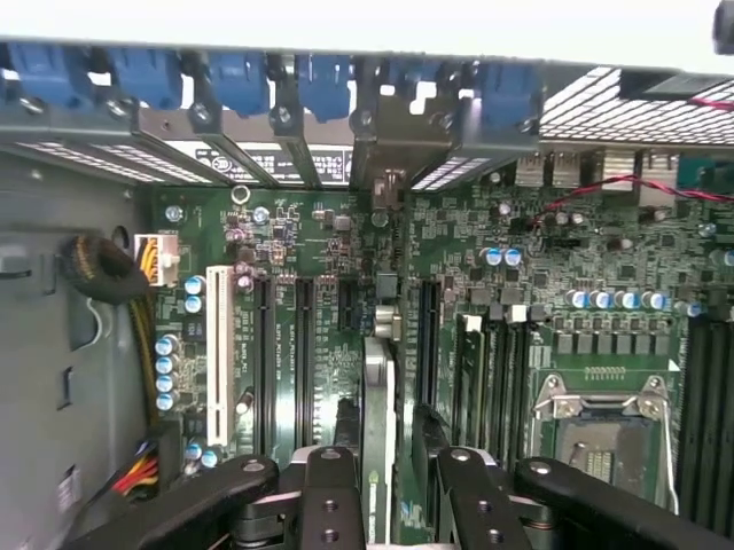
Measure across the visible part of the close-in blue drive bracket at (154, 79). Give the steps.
Real span ≈ 1.4 cm
Edge pixels: (115, 79), (180, 79)
Span in the image = 180 − 115 = 65 px
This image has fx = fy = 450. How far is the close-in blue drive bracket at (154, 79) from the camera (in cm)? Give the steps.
Distance = focal length × real span ÷ span in the image = 450 × 1.4 ÷ 65 = 9.7 cm
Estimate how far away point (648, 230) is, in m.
0.23
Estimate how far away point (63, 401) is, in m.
0.16
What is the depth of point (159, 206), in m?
0.22
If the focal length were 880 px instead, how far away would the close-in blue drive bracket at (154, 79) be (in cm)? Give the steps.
Distance = focal length × real span ÷ span in the image = 880 × 1.4 ÷ 65 = 19.0 cm
